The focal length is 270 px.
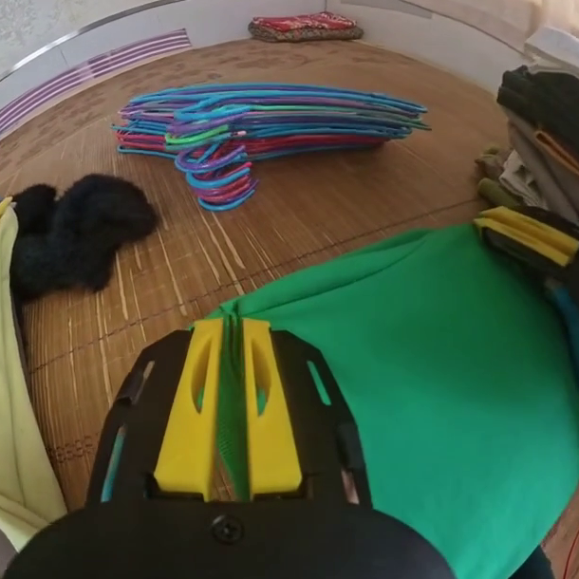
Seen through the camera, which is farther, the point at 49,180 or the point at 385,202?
the point at 49,180

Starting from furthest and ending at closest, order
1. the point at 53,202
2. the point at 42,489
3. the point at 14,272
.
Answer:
the point at 53,202
the point at 14,272
the point at 42,489

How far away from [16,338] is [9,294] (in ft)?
0.214

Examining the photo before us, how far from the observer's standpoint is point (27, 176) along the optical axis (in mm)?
482

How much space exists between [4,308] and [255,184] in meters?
0.356

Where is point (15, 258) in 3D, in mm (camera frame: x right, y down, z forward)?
(-332, -51, 216)

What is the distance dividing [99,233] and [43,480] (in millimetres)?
266

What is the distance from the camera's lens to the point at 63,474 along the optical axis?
14.5 centimetres

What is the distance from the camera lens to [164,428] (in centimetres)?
6.4

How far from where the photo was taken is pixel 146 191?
365 millimetres

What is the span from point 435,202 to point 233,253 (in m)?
0.304

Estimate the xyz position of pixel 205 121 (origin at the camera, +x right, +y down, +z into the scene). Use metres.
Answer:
(-0.069, -0.156, 0.211)

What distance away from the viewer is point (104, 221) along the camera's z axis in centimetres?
25.3

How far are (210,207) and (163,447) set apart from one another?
0.314 metres

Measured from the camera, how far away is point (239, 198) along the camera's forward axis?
1.100 feet

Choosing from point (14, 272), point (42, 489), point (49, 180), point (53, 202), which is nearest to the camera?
point (42, 489)

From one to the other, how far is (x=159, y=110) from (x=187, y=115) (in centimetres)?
22.8

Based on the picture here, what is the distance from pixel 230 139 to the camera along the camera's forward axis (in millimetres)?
247

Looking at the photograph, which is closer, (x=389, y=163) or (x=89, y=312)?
(x=89, y=312)

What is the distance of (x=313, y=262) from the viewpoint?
0.287 m

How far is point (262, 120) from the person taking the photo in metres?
0.317

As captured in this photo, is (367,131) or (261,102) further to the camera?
(367,131)

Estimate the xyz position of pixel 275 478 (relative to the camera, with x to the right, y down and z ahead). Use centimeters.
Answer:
(-0.2, 4.8, 5.7)
